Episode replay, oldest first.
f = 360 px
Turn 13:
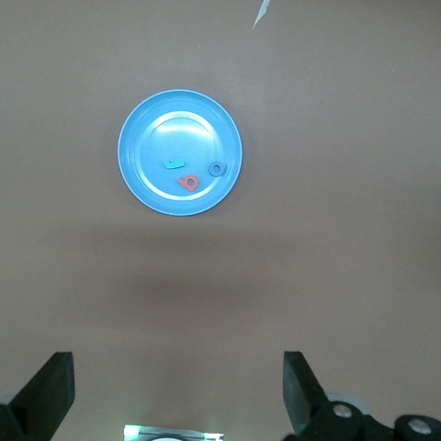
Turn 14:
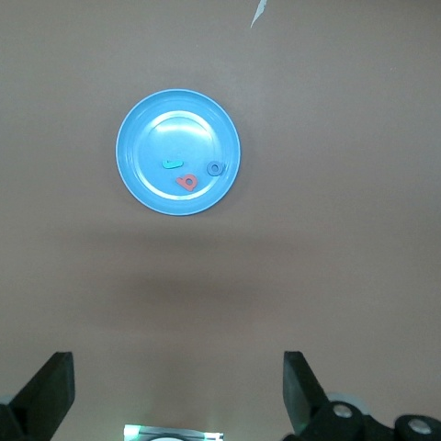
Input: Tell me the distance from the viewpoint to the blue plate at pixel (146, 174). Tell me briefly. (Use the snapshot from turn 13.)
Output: 0.586 metres, roughly.
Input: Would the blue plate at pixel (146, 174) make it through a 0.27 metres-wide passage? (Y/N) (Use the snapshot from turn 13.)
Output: Y.
